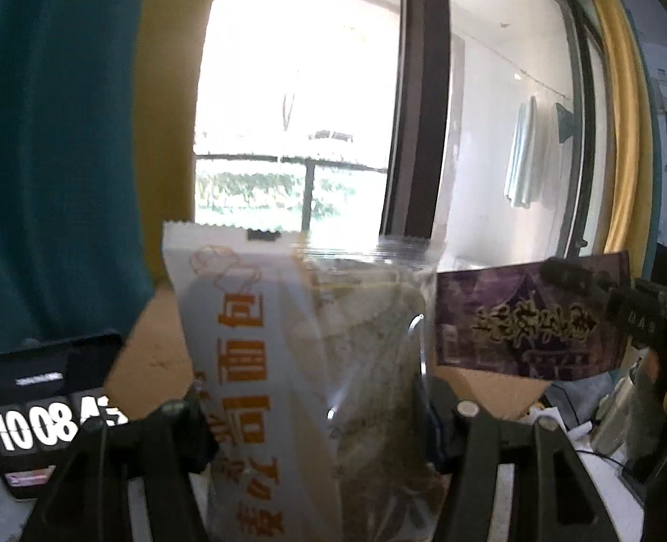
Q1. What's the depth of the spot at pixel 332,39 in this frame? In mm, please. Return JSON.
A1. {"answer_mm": 1446}

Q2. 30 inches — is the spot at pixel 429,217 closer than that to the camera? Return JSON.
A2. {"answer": true}

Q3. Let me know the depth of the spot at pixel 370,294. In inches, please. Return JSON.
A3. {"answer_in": 3.7}

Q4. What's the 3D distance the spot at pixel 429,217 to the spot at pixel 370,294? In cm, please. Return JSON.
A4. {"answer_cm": 43.1}

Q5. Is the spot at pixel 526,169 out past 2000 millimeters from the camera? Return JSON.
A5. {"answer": false}

